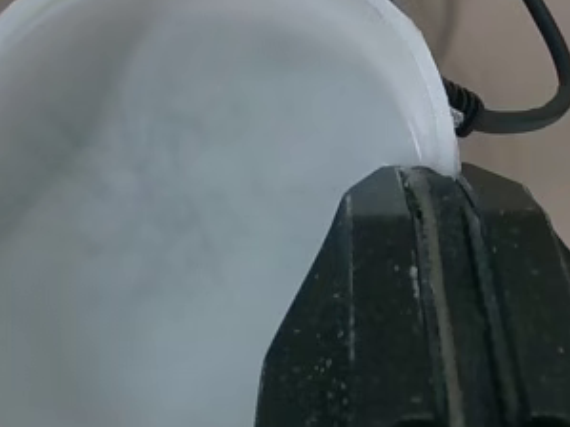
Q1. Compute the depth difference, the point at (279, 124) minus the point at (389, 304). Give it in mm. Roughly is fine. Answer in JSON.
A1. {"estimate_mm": 50}

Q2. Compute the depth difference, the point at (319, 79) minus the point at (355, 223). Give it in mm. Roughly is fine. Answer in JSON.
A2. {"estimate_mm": 38}

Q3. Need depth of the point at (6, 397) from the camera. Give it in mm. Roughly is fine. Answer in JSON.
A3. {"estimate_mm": 97}

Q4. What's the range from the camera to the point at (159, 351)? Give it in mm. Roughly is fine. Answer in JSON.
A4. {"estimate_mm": 111}

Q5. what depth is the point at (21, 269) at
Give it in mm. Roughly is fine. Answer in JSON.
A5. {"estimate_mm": 107}

